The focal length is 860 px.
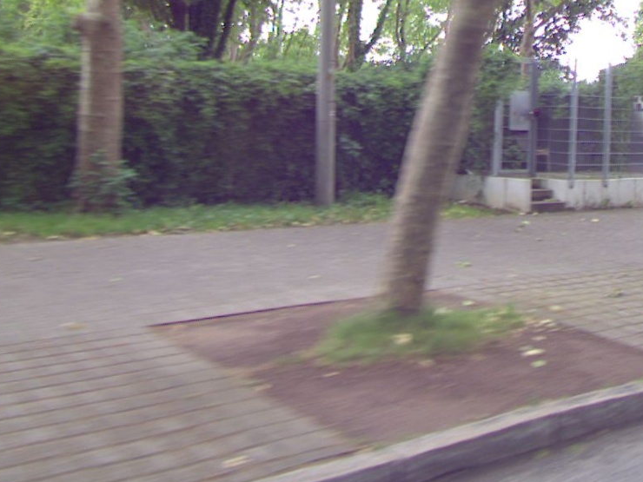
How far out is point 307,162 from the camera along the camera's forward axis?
48.1 feet

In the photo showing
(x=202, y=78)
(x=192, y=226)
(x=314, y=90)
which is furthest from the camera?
(x=314, y=90)

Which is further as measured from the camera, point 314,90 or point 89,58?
point 314,90

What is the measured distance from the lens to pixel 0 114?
11721mm

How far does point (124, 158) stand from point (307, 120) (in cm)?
312

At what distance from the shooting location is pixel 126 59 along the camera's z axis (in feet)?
42.2

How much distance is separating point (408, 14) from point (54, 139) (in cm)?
4520

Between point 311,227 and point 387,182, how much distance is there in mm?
3767

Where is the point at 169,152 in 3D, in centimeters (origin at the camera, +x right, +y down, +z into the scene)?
(-226, -130, 1319)

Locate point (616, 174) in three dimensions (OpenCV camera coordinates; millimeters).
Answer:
(5547, -1178, 15793)

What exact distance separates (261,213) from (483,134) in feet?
16.3

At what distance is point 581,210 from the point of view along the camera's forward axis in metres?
14.7

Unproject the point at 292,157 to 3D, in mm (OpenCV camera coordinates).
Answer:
(-470, -1355, 14540)

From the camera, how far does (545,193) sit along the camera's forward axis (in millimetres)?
14995

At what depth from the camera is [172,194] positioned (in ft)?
45.1

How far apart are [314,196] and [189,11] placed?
11.4 meters

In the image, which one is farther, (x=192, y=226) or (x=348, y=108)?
(x=348, y=108)

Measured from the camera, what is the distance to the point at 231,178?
13923 millimetres

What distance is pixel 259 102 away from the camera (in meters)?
13.9

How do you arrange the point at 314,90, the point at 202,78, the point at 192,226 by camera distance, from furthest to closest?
1. the point at 314,90
2. the point at 202,78
3. the point at 192,226

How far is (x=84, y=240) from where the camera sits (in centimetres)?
1007

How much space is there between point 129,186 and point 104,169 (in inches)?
61.8

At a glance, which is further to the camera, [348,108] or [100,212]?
[348,108]
